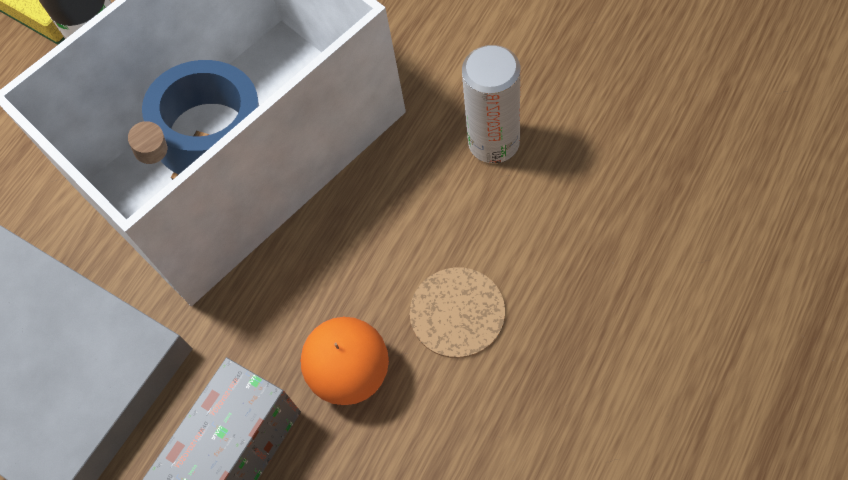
<question>camera to the can at 492,103 distance pls</question>
<answer>33 inches.</answer>
<question>what is distance of the cylinder at 147,142 to the camera</question>
<answer>32 inches.</answer>
<question>In this picture, how far from the camera is the coaster at 457,312?</question>
<answer>34 inches.</answer>
<question>What depth would a depth sensor at the camera report for the spot at 186,283?</question>
<answer>34 inches.</answer>
